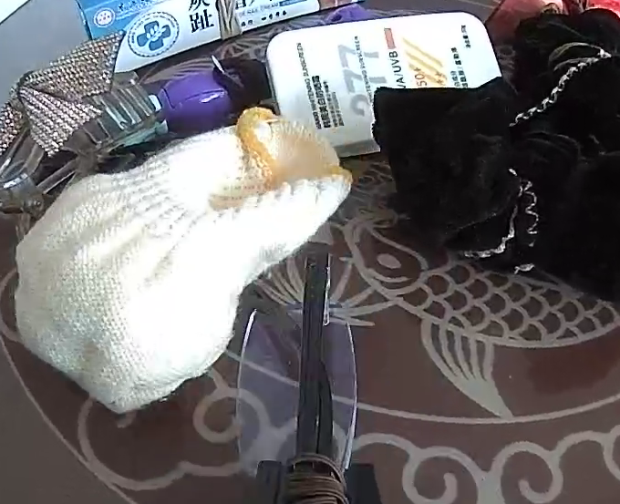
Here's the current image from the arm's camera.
Prompt: Estimate the camera's range to point (204, 13). I need it in inches. Digits only.
Response: 9.7

Prompt: Distance of point (385, 358) relative to point (484, 176)? I need it in inches. Digits only.
Response: 2.2

Prompt: depth from camera for point (484, 176)
I need it in inches. Digits only.
Response: 5.2

Prompt: Point (41, 47) and point (39, 406): which is further from the camera?
Response: point (41, 47)

Prompt: distance camera point (471, 113)
I need it in inches. Digits only.
Response: 5.5

Prompt: I'd like the distance from the camera to point (185, 372). I need it in inches. Digits only.
Response: 5.3

